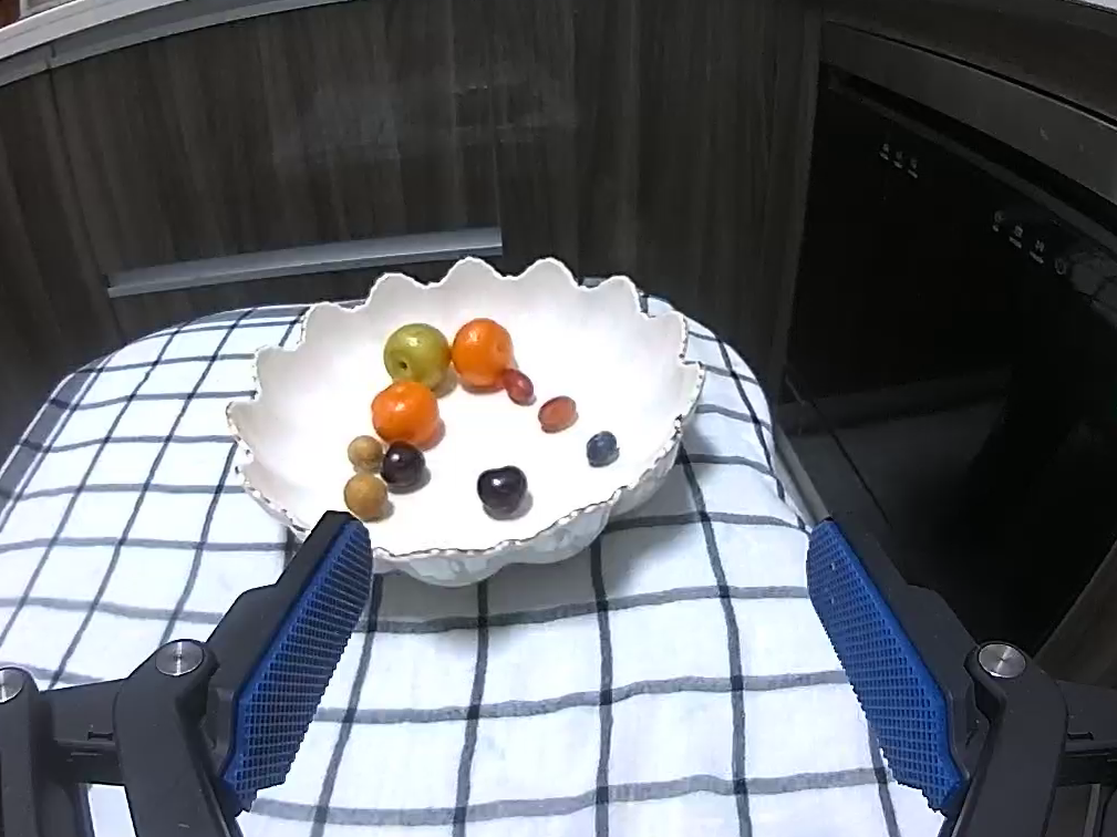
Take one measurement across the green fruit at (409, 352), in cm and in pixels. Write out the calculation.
Physical size ≈ 4.7 cm
Endpoints: (384, 346), (450, 362)
Size in pixels = √((450 - 384)² + (362 - 346)²) = 68 px
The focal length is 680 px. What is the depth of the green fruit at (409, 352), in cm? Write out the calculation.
Distance = focal length × physical size / size in pixels = 680 × 4.7 / 68 = 47.0 cm
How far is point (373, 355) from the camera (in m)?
0.479
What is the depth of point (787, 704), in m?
0.261
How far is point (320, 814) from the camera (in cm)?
21.8
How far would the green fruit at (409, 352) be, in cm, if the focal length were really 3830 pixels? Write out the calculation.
Distance = focal length × physical size / size in pixels = 3830 × 4.7 / 68 = 264.7 cm
